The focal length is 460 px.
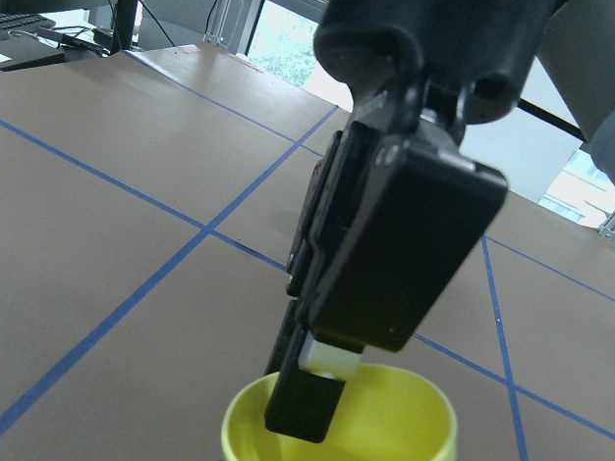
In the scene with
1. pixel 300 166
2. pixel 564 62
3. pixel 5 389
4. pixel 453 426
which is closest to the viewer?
pixel 453 426

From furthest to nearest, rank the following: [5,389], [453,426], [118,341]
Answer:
[118,341], [5,389], [453,426]

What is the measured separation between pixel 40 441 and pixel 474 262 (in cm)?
66.6

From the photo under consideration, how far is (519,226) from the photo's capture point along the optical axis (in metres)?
1.014

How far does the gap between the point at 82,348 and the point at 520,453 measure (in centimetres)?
41.8

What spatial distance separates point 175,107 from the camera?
2.632 feet

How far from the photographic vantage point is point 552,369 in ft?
1.952

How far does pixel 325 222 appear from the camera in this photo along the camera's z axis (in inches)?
5.98

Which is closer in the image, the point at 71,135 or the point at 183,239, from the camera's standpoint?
the point at 183,239

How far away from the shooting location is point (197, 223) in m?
0.550

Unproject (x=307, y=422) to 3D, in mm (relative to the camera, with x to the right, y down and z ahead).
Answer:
(0, 67, 159)

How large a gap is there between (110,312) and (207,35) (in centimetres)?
103.7

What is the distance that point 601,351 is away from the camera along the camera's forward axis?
2.265 ft

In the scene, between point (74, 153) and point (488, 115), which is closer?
point (488, 115)

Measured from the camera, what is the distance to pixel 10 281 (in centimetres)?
37.7

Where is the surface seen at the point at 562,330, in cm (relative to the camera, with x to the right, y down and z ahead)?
(38.9, 15.2, 69.5)

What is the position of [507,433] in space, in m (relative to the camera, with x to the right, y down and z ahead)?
(0.204, 0.208, 0.464)

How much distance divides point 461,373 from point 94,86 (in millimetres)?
690

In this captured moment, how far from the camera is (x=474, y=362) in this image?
1.773 feet

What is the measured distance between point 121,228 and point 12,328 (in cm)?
16.4

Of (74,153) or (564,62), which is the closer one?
(564,62)

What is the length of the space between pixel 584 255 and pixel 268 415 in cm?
108.0

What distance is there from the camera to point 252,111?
940 mm
